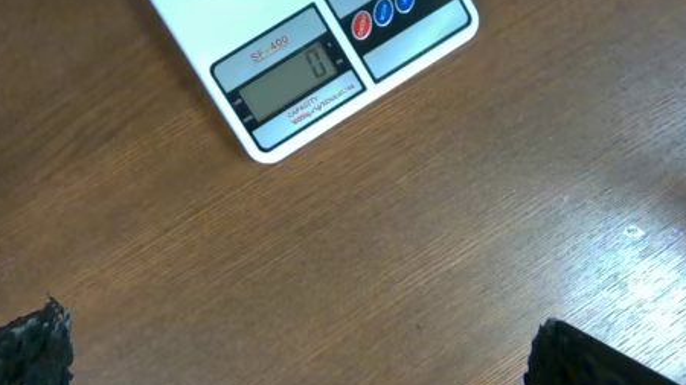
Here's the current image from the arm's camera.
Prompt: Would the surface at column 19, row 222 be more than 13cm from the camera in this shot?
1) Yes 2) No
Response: 1

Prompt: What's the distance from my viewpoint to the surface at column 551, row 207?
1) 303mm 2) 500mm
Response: 1

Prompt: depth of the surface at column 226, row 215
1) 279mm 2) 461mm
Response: 1

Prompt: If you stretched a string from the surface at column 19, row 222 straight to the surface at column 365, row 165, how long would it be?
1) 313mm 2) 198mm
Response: 2

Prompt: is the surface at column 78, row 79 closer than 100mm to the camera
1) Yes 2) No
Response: 2

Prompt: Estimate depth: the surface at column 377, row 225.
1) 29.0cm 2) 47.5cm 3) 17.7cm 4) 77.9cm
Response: 1

